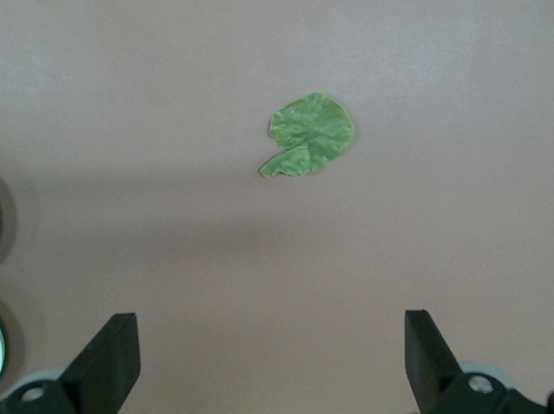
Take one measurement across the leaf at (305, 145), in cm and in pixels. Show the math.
True span ≈ 9.8 cm
Opposite edges: (286, 107), (317, 168)
Apparent span = sqrt((317 - 286)^2 + (168 - 107)^2) = 68 px
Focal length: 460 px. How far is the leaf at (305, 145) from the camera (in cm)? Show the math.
Distance from the camera = focal length * true span / apparent span = 460 * 9.8 / 68 = 66.3 cm
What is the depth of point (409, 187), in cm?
65.0
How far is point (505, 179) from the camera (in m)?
0.645
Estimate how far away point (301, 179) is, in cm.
65.2
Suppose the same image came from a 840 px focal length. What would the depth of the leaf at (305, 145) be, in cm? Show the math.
Distance from the camera = focal length * true span / apparent span = 840 * 9.8 / 68 = 121.1 cm
